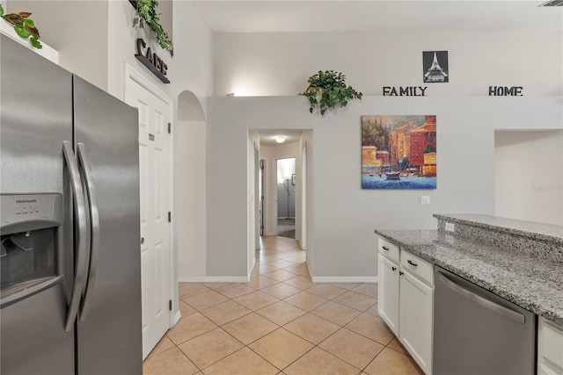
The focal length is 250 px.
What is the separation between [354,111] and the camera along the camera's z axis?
11.4ft

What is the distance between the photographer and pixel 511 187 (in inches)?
173

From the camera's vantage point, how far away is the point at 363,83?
4.00m

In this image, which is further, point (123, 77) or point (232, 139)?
point (232, 139)

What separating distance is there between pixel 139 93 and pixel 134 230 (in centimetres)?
108

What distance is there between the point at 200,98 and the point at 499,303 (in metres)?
3.27

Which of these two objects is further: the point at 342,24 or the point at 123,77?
the point at 342,24

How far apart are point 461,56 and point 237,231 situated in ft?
14.3

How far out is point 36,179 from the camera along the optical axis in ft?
2.40

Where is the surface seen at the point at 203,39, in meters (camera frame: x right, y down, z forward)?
(-1.07, -2.04, 3.45)

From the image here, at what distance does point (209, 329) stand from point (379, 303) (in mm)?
1608

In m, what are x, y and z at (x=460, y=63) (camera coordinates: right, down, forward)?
(2.81, -1.95, 3.96)

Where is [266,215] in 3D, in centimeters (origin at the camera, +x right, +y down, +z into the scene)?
(-39, 75, 671)

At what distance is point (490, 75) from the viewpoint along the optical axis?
13.0 feet

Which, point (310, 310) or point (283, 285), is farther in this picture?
point (283, 285)

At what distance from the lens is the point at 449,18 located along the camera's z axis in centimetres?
359

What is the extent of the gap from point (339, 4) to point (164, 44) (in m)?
2.45

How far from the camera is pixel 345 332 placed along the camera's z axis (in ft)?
7.46

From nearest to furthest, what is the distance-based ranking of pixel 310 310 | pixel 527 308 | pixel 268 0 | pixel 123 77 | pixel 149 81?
pixel 527 308, pixel 123 77, pixel 149 81, pixel 310 310, pixel 268 0

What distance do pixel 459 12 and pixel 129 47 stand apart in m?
4.15

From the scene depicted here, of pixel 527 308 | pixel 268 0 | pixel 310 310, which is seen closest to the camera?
pixel 527 308

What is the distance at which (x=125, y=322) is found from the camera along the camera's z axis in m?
1.18

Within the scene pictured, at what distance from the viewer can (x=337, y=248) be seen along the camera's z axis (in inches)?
137
